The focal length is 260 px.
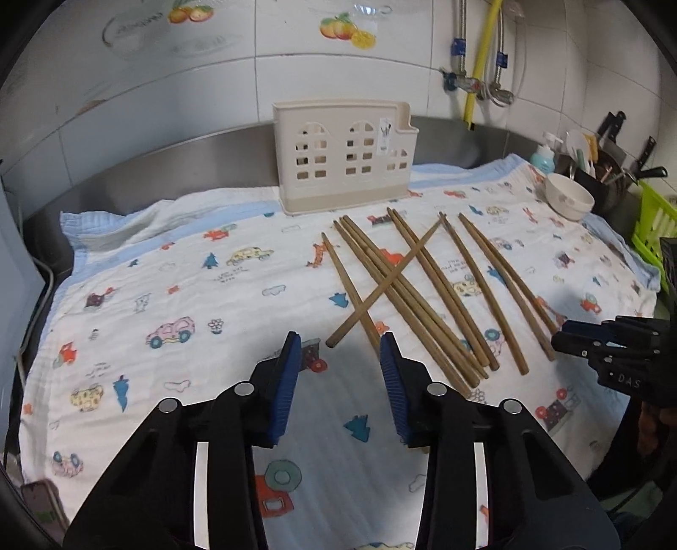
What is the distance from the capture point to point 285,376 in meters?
0.09

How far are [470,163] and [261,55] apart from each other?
511 mm

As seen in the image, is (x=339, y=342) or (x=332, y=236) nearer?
(x=339, y=342)

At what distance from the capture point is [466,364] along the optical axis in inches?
6.63

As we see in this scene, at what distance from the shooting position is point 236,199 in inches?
13.16

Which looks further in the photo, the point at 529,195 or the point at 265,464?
the point at 529,195

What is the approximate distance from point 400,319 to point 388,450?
4.13 inches

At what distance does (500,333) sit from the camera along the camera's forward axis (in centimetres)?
19.1

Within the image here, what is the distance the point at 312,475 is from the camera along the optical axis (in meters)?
0.12

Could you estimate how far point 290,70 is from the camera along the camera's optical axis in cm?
29.3

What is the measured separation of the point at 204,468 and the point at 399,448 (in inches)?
4.77

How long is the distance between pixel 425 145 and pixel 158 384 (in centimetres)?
55.1

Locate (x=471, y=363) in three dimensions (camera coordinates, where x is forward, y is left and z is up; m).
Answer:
(0.170, -0.098, -0.067)

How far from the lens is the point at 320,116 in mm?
251

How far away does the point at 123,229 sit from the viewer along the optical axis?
0.27m

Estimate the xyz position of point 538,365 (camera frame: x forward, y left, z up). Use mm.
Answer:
(163, -167, -77)

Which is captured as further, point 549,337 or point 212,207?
point 212,207

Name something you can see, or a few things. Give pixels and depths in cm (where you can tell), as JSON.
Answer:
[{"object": "cartoon-print cloth", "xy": [177, 296], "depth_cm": 21.6}, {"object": "dark pot", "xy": [609, 169]}, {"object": "cream plastic utensil holder", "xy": [345, 160], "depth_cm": 30.0}, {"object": "green basket", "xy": [653, 220]}]
